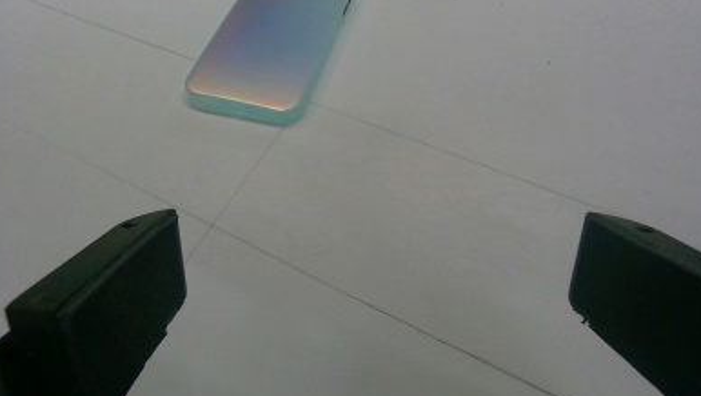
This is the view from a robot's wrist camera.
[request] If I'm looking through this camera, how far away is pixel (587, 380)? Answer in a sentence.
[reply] I'd estimate 6.4 inches.
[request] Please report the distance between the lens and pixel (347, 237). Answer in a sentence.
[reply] It's roughly 7.7 inches from the lens.
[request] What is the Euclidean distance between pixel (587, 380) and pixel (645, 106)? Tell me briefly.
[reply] Somewhere around 6.3 inches.
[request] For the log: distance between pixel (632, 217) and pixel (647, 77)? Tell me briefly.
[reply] Roughly 3.9 inches.
